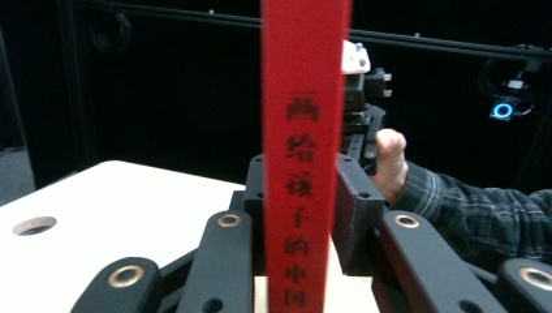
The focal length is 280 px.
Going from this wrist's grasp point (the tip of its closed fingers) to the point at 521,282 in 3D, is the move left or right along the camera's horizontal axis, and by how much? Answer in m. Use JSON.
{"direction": "right", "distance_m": 0.037}

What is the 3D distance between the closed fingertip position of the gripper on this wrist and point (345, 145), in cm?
15.8

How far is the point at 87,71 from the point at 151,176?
1228 mm

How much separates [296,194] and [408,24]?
1269 mm

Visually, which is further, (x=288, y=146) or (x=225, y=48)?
(x=225, y=48)

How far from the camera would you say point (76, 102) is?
4.726 feet

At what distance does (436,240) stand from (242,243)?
0.045m

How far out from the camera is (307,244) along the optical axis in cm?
7.5

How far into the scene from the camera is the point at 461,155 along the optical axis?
1.137 meters

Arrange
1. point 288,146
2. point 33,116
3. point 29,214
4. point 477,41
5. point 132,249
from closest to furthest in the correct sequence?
point 288,146 → point 132,249 → point 29,214 → point 477,41 → point 33,116

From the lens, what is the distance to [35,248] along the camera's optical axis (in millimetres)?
359

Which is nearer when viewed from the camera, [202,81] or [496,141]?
[496,141]

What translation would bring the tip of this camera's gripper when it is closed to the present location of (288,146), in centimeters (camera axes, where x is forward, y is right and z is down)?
(-4.7, -0.7, -1.0)

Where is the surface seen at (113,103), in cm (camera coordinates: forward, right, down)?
(153.1, -88.4, -28.9)

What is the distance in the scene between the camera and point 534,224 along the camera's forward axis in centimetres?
38.9

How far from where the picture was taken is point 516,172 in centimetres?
110.0

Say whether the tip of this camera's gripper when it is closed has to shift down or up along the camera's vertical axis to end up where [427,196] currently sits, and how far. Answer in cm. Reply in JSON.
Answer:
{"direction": "down", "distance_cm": 4.6}

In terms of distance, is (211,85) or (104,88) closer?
(211,85)

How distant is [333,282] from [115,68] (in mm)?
1579

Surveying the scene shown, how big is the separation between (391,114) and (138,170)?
3.168 feet

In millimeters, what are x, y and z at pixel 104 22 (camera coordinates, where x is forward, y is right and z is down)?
(1423, -870, -679)

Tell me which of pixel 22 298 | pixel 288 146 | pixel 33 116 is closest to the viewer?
pixel 288 146

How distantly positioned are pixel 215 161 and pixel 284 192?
4.808 feet

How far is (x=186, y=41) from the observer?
136.7 cm

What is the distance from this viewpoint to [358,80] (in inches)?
9.58

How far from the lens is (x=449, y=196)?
1.289 feet

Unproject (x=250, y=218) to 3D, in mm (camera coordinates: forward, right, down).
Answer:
(75, -7, 16)
